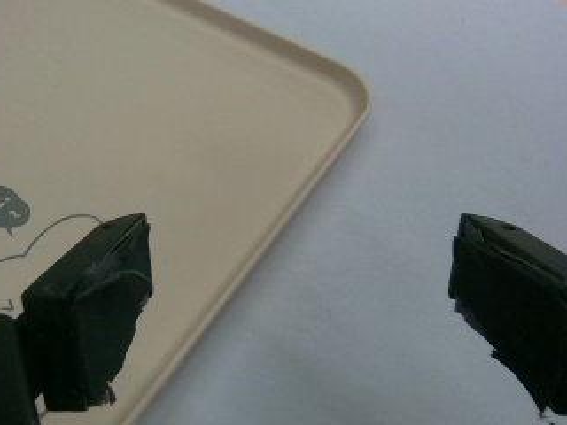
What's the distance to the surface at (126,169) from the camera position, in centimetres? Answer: roughly 19.0 cm
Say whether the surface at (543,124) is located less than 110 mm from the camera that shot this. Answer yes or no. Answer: no
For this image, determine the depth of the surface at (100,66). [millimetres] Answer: roughly 229 mm
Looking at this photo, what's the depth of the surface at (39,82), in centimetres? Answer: roughly 21.6 cm
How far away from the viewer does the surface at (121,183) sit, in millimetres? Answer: roughly 185 mm
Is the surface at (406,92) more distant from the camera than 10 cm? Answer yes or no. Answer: yes
